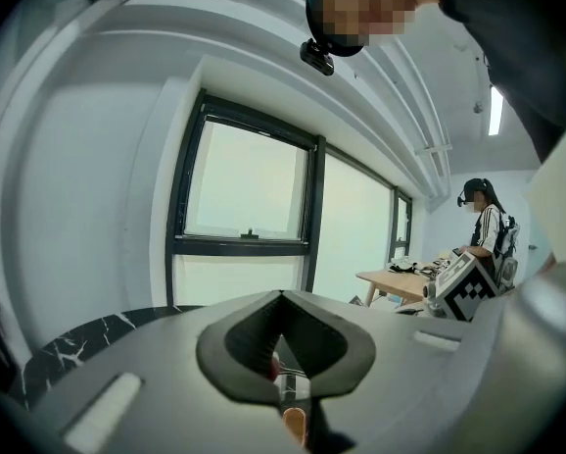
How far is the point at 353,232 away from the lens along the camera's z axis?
1.434 m

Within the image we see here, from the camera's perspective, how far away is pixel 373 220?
164.7 cm

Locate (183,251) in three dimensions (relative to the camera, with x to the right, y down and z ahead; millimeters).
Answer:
(-525, 134, 692)

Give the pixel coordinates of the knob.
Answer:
[293, 425]

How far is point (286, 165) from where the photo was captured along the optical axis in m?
1.017

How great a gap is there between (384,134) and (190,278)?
1.966 metres

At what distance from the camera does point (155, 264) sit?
44.6cm

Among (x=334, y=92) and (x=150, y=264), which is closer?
(x=150, y=264)

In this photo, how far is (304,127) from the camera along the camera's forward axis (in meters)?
0.968

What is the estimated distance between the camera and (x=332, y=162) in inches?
48.32

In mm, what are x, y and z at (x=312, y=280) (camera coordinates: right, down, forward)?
(229, 415, 1091)

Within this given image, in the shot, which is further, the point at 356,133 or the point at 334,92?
the point at 356,133

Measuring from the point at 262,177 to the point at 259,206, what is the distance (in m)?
0.191

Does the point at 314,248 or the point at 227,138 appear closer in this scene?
the point at 227,138

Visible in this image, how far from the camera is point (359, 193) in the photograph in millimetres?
1463

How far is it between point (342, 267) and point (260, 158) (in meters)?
1.222

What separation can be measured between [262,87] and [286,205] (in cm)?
75.6

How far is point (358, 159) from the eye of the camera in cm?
133.3

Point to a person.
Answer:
(487,228)
